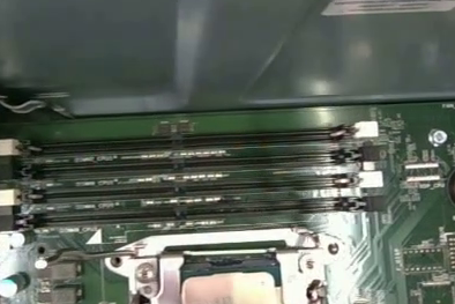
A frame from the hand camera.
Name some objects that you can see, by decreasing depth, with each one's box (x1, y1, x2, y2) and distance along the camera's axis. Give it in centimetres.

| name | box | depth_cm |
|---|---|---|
| black RAM slot | [32, 151, 358, 179] | 20.0 |
| black RAM slot | [30, 175, 357, 205] | 20.0 |
| black RAM slot | [18, 198, 367, 229] | 19.9 |
| black RAM slot | [30, 126, 355, 156] | 19.9 |
| cylindrical capacitor | [8, 231, 33, 249] | 18.9 |

